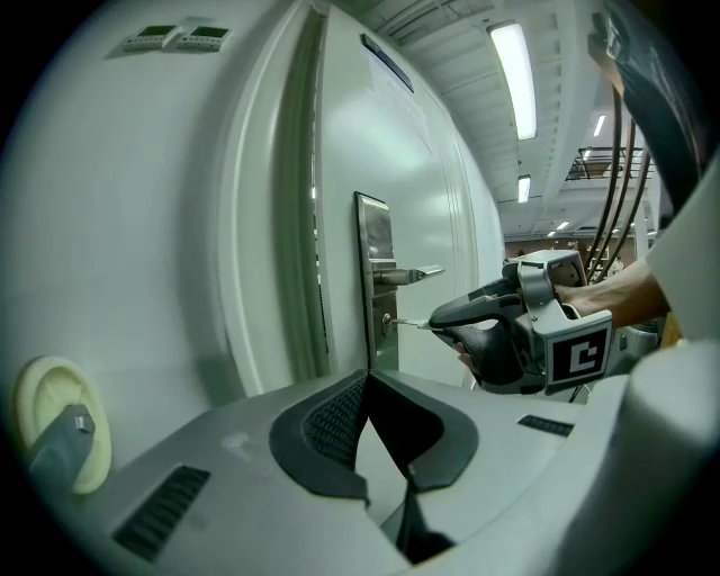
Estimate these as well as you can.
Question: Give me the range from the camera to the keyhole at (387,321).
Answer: 10.4 inches

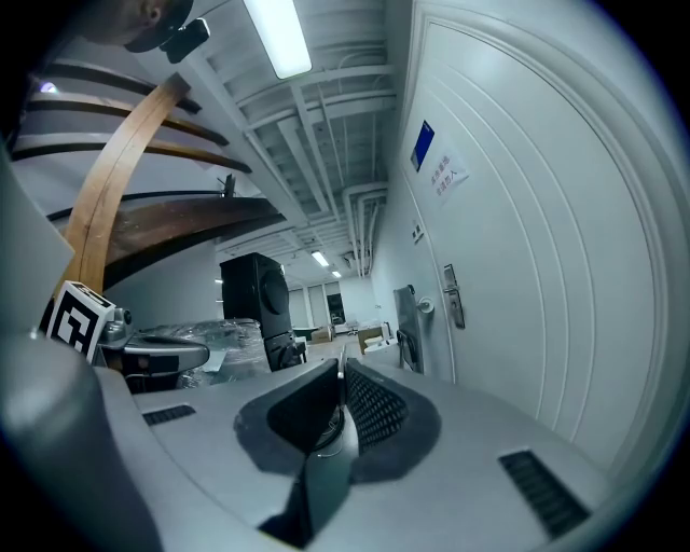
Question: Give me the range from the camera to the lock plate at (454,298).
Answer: 29.6 inches

